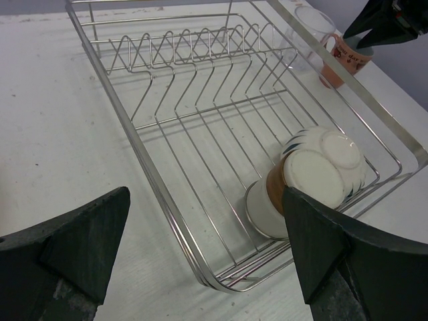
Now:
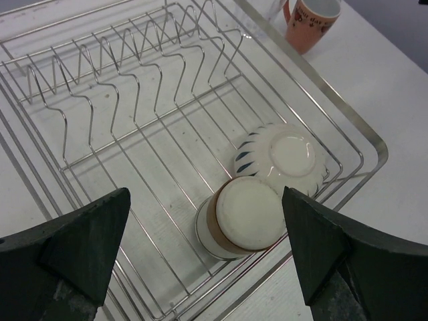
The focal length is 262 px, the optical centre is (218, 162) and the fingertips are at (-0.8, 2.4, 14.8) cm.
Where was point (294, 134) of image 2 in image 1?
[342, 134]
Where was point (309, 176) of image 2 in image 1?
[355, 170]
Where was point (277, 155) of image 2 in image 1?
[328, 147]
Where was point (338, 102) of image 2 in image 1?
[382, 114]
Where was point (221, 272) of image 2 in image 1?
[266, 250]
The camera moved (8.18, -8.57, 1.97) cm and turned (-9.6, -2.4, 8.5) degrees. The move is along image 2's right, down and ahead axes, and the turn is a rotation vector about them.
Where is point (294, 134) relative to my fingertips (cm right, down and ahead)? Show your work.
In image 1: (342, 134)
Lens distortion: small
Without the rotation = (342, 134) rotated by (9.6, 2.4, -8.5) degrees = (352, 67)
Shift in y = 67 - 134 = -67 px
Pixels from centre = 67 - 162 = -95 px
Depth = (focal length * move down - pixels from centre * move ahead) / shift = (262 * (-8.57) - (-95) * 1.97) / (-67) = (-2245.34 - (-187.15)) / (-67) = -2058.19 / (-67) = 30.7 cm
Right of the camera = (x - centre x) * depth / focal length = (294 - 218) * 30.7 / 262 = 8.9 cm
Down from the camera = (y - centre y) * depth / focal length = (134 - 162) * 30.7 / 262 = -3.3 cm
Offset = (right, down, depth) - fingertips = (8.9, -3.3, 30.7) - (-0.8, 2.4, 14.8) = (9.7, -5.7, 15.9) cm
Between the fingers? no
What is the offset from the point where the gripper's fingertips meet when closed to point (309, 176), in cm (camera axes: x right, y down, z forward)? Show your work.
In image 1: (355, 170)
Lens distortion: small
Without the rotation = (355, 170) rotated by (9.6, 2.4, -8.5) degrees = (368, 104)
Shift in y = 104 - 176 = -72 px
Pixels from centre = 104 - 162 = -58 px
Depth = (focal length * move down - pixels from centre * move ahead) / shift = (262 * (-8.57) - (-58) * 1.97) / (-72) = (-2245.34 - (-114.26)) / (-72) = -2131.08 / (-72) = 29.6 cm
Right of the camera ≈ 10.5 cm
Down from the camera ≈ 1.6 cm
Offset = (right, down, depth) - fingertips = (10.5, 1.6, 29.6) - (-0.8, 2.4, 14.8) = (11.3, -0.8, 14.8) cm
Between the fingers? no
